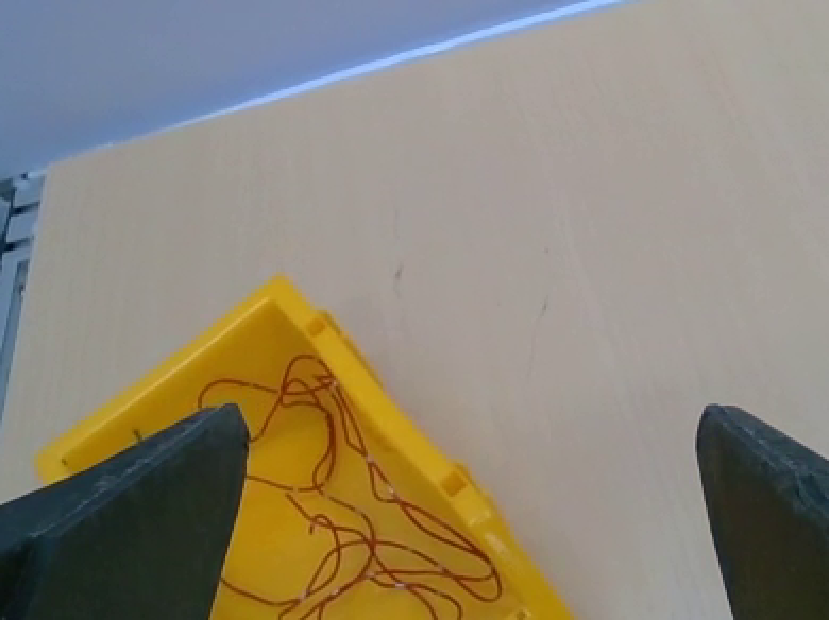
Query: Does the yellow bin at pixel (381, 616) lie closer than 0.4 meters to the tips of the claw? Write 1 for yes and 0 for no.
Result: 1
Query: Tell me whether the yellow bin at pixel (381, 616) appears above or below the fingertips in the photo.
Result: below
